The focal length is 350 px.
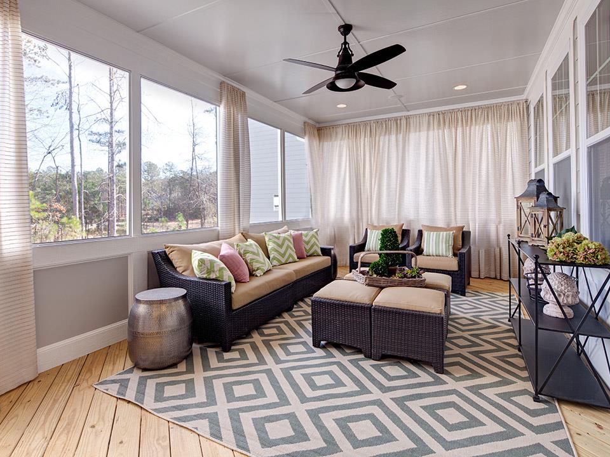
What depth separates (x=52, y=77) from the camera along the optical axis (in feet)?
8.22

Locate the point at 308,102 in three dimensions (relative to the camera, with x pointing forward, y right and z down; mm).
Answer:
(5123, 47, -1873)

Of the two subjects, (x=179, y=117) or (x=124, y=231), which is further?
(x=179, y=117)

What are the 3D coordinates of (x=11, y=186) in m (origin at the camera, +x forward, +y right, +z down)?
(2.11, -1.84, -0.26)

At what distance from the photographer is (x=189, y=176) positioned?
12.3ft

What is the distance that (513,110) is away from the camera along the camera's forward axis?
5.03 meters

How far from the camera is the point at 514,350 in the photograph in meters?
2.69

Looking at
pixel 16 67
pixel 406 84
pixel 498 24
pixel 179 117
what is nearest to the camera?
pixel 16 67

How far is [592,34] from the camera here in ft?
7.59

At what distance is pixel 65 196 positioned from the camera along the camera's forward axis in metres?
2.61

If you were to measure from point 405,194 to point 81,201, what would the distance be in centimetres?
464

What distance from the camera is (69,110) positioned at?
8.61ft

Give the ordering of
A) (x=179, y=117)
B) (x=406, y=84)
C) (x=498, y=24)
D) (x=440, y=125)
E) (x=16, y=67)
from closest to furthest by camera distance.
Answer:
1. (x=16, y=67)
2. (x=498, y=24)
3. (x=179, y=117)
4. (x=406, y=84)
5. (x=440, y=125)

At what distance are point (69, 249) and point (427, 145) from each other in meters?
5.04

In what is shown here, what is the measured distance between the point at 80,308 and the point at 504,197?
538 cm

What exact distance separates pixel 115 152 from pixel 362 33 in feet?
7.97

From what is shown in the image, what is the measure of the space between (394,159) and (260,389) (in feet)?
15.2

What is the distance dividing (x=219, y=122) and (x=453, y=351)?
3.38 meters

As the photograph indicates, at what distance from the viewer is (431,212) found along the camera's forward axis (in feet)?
18.4

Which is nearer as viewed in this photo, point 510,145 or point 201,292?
point 201,292

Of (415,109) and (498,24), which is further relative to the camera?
(415,109)

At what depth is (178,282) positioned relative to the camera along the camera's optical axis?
2.88 m

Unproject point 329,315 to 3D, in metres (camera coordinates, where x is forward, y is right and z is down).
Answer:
(2.68, 0.19, 0.68)
